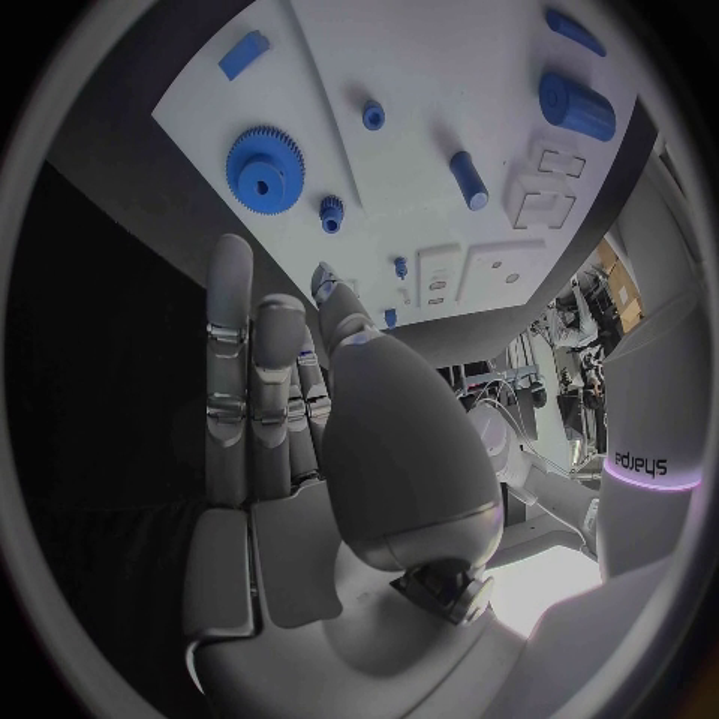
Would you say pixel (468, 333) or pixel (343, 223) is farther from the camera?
pixel (468, 333)
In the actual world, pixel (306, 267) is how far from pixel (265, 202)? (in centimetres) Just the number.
9.8
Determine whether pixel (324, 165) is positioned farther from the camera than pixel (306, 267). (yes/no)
No
